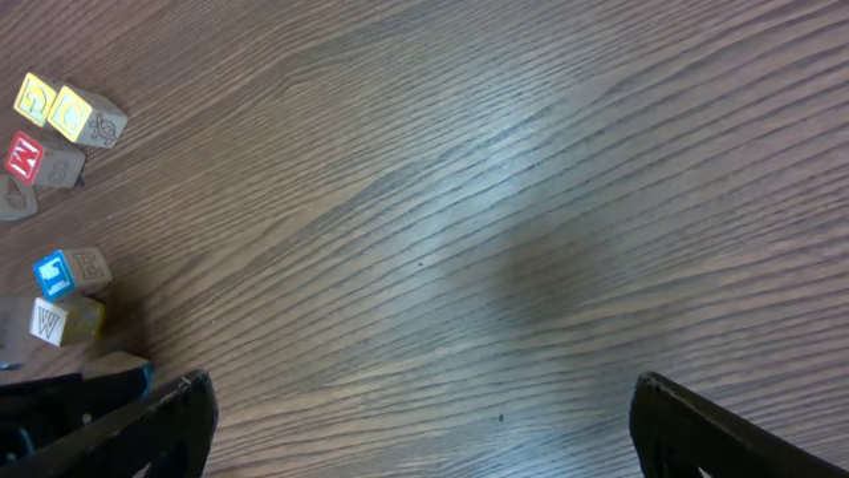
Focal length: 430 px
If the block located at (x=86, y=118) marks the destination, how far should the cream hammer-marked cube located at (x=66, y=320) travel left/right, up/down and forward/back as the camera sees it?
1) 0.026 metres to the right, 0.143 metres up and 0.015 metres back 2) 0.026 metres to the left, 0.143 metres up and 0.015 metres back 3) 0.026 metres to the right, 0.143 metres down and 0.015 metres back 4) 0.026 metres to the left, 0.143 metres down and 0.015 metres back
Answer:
1)
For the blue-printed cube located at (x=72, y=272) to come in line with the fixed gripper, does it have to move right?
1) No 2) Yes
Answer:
2)
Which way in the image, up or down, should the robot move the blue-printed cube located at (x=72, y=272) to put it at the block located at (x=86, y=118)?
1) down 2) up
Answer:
2)
